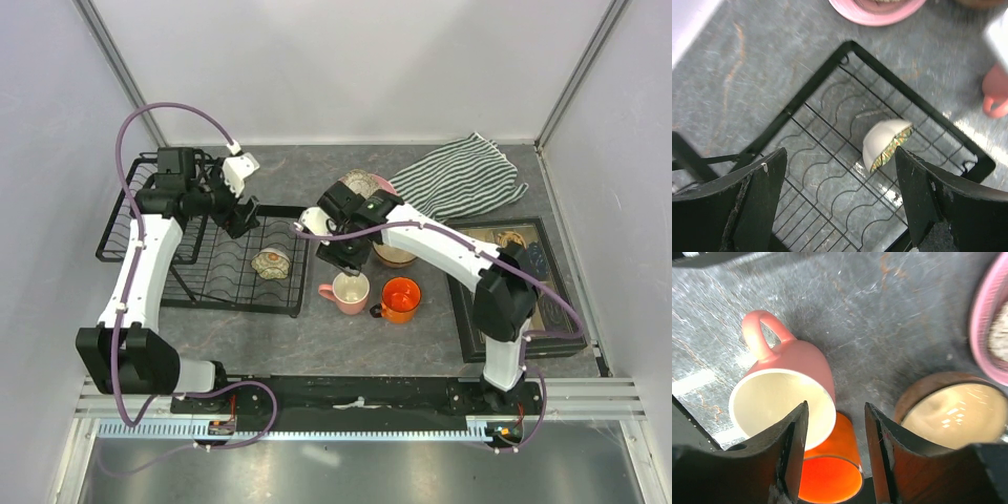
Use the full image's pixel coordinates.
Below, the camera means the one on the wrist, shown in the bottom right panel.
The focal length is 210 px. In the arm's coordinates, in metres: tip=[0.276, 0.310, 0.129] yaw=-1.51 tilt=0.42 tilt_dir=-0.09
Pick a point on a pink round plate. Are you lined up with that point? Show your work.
Pink round plate: at (981, 320)
Spot straight below the gripper: (835, 396)
Error right in the image: about 0.159 m
Error up in the image: about 0.043 m
Image right, in the arm's axes = (cos(yaw), sin(yaw)) = (cos(-1.51), sin(-1.51)) = (0.061, -0.998)
Image up, in the arm's axes = (-sin(yaw), cos(yaw)) = (0.998, 0.061)
Move = error right * image right + error up * image up = 0.159 * (0.061, -0.998) + 0.043 * (0.998, 0.061) = (0.053, -0.156) m
Goal = tip + move = (0.276, 0.310) + (0.053, -0.156) = (0.329, 0.154) m
Length of the move = sqrt(0.053^2 + (-0.156)^2) = 0.165 m
Lined up (within 0.02 m)? 0.165 >= 0.02, so no
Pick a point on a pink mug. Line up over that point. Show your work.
Pink mug: at (784, 394)
Spot straight below the gripper: (835, 396)
Error right in the image: about -0.055 m
Error up in the image: about -0.036 m
Image right, in the arm's axes = (cos(yaw), sin(yaw)) = (cos(-1.51), sin(-1.51)) = (0.061, -0.998)
Image up, in the arm's axes = (-sin(yaw), cos(yaw)) = (0.998, 0.061)
Move = error right * image right + error up * image up = -0.055 * (0.061, -0.998) + (-0.036) * (0.998, 0.061) = (-0.039, 0.053) m
Goal = tip + move = (0.276, 0.310) + (-0.039, 0.053) = (0.237, 0.363) m
Length of the move = sqrt((-0.039)^2 + 0.053^2) = 0.066 m
Already lined up (within 0.02 m)? 0.066 >= 0.02, so no
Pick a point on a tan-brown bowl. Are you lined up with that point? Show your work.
Tan-brown bowl: at (950, 409)
Spot straight below the gripper: (835, 396)
Error right in the image: about 0.158 m
Error up in the image: about -0.075 m
Image right, in the arm's axes = (cos(yaw), sin(yaw)) = (cos(-1.51), sin(-1.51)) = (0.061, -0.998)
Image up, in the arm's axes = (-sin(yaw), cos(yaw)) = (0.998, 0.061)
Move = error right * image right + error up * image up = 0.158 * (0.061, -0.998) + (-0.075) * (0.998, 0.061) = (-0.065, -0.162) m
Goal = tip + move = (0.276, 0.310) + (-0.065, -0.162) = (0.211, 0.148) m
Length of the move = sqrt((-0.065)^2 + (-0.162)^2) = 0.175 m
Lined up (within 0.02 m)? 0.175 >= 0.02, so no
